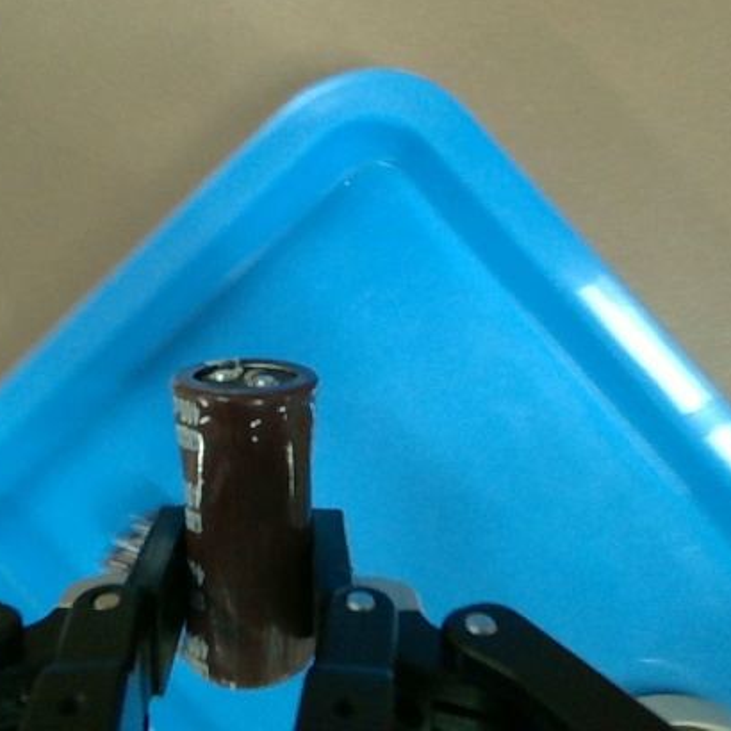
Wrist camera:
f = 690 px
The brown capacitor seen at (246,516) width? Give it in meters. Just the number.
0.024
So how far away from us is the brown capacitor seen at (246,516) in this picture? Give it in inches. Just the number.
5.1
